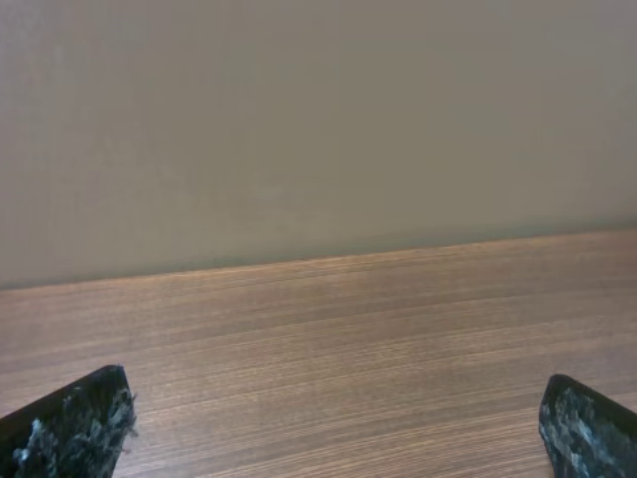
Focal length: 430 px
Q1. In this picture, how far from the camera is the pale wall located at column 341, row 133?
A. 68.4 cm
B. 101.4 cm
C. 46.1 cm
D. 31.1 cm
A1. C

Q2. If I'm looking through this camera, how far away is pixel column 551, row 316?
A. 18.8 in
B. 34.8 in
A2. A

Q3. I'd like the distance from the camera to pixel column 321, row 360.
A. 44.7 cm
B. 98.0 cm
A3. A

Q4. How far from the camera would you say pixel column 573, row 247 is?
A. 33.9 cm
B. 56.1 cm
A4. B

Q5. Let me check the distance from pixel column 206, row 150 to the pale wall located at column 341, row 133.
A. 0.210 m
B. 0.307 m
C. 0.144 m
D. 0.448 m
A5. C

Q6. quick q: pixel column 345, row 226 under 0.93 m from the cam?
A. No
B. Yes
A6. B

